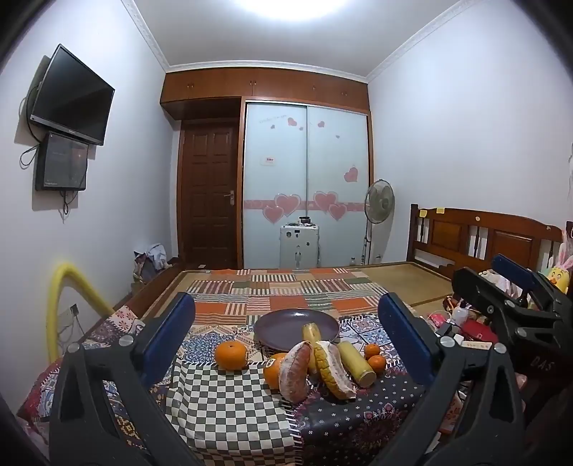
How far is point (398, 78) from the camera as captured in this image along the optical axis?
65.47 inches

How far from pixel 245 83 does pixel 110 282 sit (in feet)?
7.986

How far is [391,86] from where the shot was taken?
1818mm

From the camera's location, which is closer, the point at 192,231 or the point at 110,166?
the point at 110,166

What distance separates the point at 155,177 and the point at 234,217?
117.9 cm

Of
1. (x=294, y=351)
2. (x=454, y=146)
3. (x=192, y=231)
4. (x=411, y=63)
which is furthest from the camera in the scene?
(x=192, y=231)

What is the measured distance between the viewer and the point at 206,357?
37.4cm

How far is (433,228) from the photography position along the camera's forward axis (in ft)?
4.855

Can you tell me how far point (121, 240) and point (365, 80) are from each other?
10.843 ft

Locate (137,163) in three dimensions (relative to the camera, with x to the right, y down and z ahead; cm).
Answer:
(-147.2, -66.0, 173.0)

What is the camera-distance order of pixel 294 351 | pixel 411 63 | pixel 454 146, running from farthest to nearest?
pixel 411 63 > pixel 454 146 > pixel 294 351

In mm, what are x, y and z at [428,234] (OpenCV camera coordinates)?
(1159, 25, 1537)

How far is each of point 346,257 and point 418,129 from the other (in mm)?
1626

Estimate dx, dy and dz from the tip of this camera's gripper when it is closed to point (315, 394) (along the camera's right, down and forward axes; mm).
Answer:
(46, 230, 153)

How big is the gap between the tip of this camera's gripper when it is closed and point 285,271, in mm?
1454

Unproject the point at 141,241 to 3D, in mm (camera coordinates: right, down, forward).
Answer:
(-1477, 107, 1875)

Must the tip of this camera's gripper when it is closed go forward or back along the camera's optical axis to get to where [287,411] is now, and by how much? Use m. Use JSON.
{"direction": "forward", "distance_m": 0.117}

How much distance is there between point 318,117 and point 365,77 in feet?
3.151

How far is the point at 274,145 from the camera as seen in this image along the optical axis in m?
2.305

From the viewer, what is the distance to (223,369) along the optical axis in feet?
1.123

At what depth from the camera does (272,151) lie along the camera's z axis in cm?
231.2

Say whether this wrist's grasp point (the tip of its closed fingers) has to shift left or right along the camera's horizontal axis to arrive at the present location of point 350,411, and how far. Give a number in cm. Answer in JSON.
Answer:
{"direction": "right", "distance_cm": 9.5}

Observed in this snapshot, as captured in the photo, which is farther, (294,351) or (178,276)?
(178,276)

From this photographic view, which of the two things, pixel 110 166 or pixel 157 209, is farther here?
pixel 157 209

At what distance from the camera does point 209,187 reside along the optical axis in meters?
2.818

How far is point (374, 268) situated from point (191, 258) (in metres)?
2.408

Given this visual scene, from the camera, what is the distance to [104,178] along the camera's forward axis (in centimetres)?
119.2
